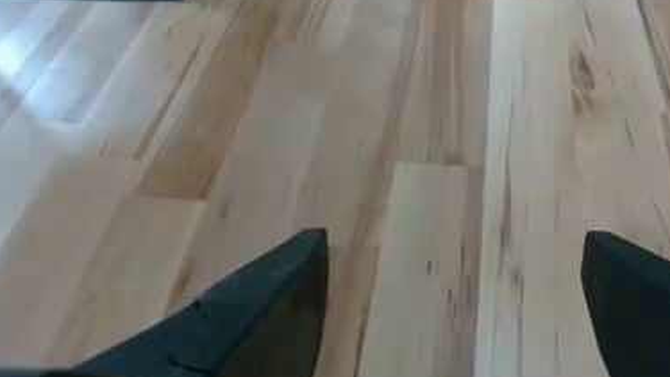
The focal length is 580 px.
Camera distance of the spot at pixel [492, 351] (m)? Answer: About 0.228 meters
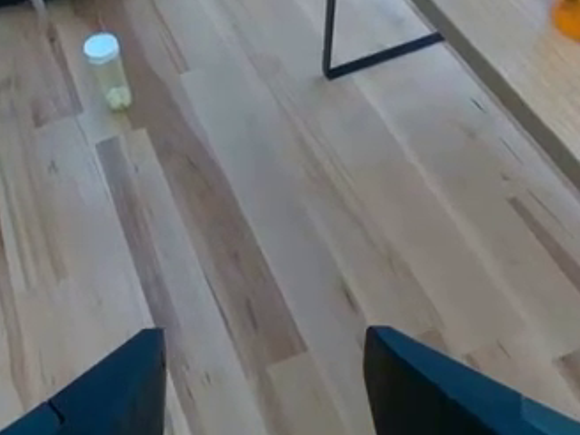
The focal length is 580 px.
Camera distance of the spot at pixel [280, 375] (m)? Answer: About 0.355 meters
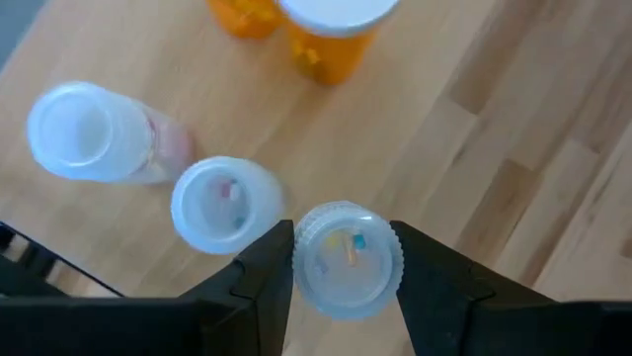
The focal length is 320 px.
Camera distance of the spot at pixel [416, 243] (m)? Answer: About 0.086 meters
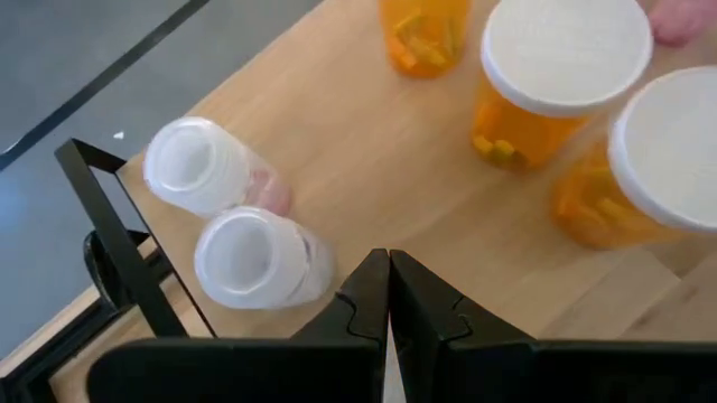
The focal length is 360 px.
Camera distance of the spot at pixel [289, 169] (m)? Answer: About 0.185 meters
